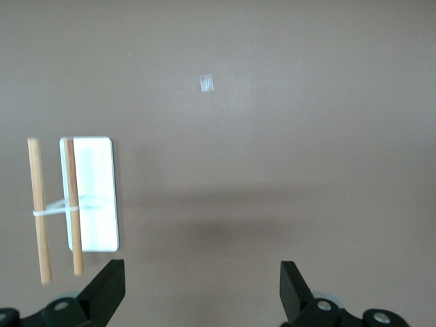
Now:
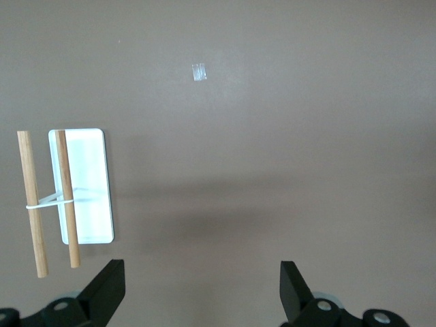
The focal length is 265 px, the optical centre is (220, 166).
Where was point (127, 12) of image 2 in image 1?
[138, 25]
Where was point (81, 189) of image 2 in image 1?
[88, 196]
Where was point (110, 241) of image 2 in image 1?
[115, 249]
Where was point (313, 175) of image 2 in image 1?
[321, 187]
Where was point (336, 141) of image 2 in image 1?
[344, 153]
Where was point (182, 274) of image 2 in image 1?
[185, 286]
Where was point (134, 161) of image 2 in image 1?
[141, 170]
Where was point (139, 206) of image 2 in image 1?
[145, 215]
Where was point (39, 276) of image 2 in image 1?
[43, 281]
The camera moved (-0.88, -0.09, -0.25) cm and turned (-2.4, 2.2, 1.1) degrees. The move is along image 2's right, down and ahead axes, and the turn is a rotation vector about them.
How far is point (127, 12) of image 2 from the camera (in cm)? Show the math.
Same point in image 1: (138, 25)
Lens distortion: small
Corrected for the turn = (138, 25) rotated by (2.4, -2.2, -1.1) degrees = (122, 10)
Parallax in x = 122 - 127 = -5 px, too small to triangulate
Depth by eye ≈ 49.3 cm
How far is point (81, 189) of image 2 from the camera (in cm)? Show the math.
Same point in image 1: (88, 196)
Lens distortion: small
Corrected for the turn = (88, 196) rotated by (2.4, -2.2, -1.1) degrees = (76, 188)
Parallax in x = 76 - 81 = -5 px, too small to triangulate
Depth by eye ≈ 53.8 cm
